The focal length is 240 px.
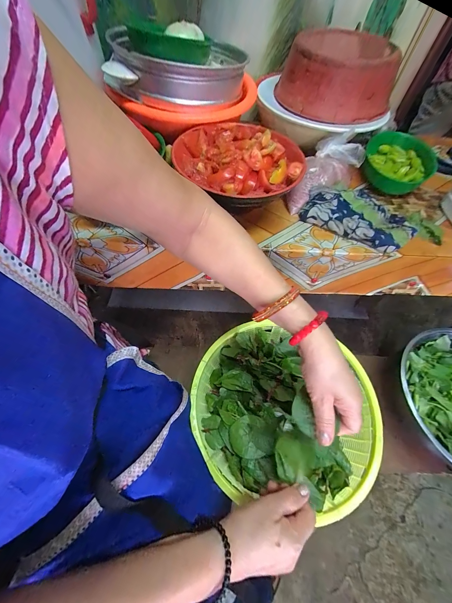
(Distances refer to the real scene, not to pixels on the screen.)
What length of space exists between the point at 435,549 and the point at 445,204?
0.999 meters

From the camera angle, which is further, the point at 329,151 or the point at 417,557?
the point at 417,557

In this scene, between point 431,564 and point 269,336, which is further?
point 431,564

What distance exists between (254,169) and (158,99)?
0.197 metres

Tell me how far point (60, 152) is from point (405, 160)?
651mm

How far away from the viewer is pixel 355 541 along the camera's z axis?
2.319 feet

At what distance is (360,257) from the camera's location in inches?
14.79

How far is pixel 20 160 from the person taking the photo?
0.135m

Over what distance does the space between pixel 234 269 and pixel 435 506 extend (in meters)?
1.092

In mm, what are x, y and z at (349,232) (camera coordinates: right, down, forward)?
(196, -110, 374)

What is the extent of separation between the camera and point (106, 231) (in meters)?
0.350

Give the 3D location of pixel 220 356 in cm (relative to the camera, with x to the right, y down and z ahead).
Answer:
(-1.1, 10.8, 46.2)

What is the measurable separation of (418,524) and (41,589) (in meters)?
1.043

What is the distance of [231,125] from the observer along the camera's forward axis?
39.7 centimetres

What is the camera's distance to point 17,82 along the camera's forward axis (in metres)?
0.119

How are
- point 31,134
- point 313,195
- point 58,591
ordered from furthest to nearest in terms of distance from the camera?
point 313,195, point 58,591, point 31,134

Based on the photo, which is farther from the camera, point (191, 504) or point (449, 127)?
point (449, 127)

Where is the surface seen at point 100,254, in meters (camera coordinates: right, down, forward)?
(-0.189, -0.071, 0.356)

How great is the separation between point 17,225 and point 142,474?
0.251 m

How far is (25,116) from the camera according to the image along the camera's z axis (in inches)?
4.99

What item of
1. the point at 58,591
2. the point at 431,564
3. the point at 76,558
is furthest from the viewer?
the point at 431,564

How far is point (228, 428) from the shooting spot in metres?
0.415

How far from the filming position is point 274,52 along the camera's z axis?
21.28 inches
